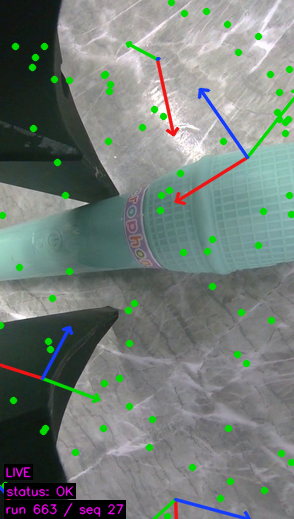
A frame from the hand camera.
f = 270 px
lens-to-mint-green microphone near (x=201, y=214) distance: 3.4 inches.
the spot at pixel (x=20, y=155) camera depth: 3.4 inches.
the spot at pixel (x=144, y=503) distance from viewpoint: 5.6 inches.
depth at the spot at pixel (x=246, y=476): 4.7 inches.
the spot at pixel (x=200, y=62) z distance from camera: 5.2 inches.
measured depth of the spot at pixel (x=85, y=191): 5.0 inches.
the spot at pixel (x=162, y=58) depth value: 5.5 inches.
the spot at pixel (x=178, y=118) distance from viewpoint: 5.4 inches.
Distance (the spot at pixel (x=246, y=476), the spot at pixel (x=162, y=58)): 8.3 inches.
